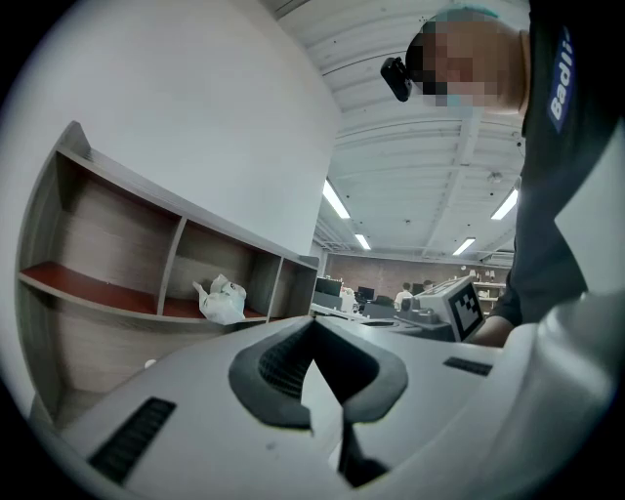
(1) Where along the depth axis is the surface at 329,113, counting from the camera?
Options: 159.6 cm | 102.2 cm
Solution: 102.2 cm
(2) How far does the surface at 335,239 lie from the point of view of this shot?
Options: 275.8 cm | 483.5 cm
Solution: 483.5 cm
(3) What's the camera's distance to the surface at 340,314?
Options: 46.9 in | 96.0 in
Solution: 96.0 in
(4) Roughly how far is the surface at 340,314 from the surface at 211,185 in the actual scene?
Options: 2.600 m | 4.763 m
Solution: 2.600 m
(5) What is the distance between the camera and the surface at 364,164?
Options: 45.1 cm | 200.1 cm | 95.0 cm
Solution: 200.1 cm
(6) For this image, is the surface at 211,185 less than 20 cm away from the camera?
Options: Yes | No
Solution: No
